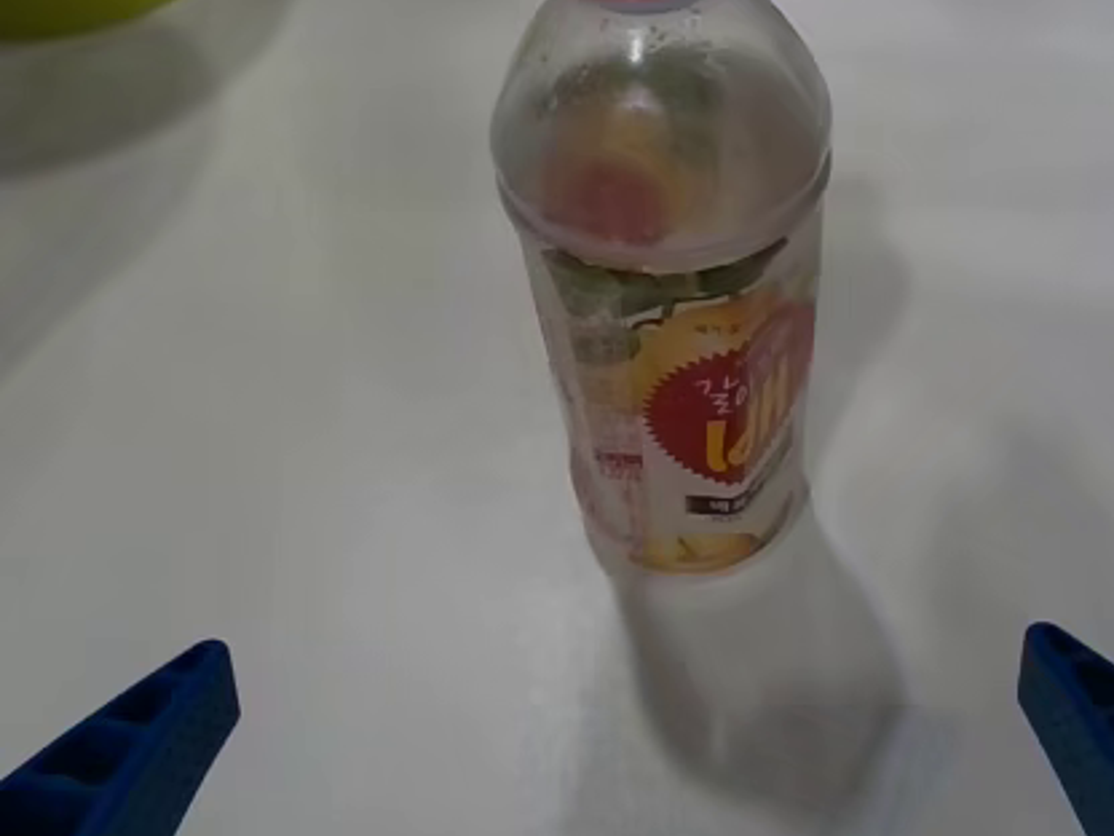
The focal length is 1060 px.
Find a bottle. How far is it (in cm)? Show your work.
Location: (662, 162)
Edge pixels: (496, 170), (828, 170)
Size in pixels = 828 - 496 = 332 px
Physical size ≈ 6.4 cm
Depth = focal length * physical size / size in pixels = 1060 * 6.4 / 332 = 20.4 cm
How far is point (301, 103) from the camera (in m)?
0.45
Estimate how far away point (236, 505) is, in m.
0.33
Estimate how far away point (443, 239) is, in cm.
39.4
